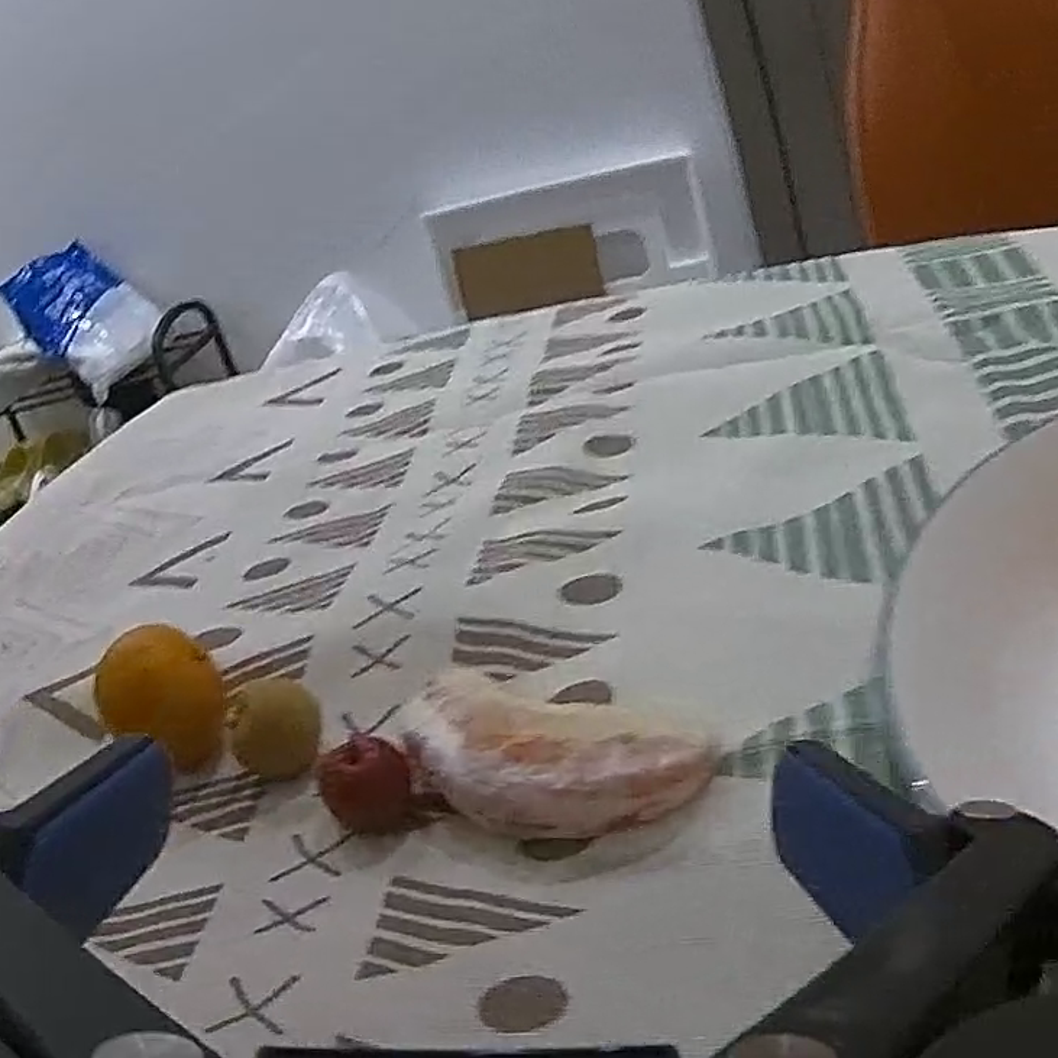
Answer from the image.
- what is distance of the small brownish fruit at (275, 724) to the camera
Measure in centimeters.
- ~28 centimeters
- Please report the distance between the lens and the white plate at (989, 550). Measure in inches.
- ~9 inches
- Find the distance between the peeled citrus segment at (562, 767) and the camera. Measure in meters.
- ~0.23 meters
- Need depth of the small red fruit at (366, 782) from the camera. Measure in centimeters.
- ~25 centimeters
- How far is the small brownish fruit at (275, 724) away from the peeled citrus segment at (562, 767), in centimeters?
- ~9 centimeters
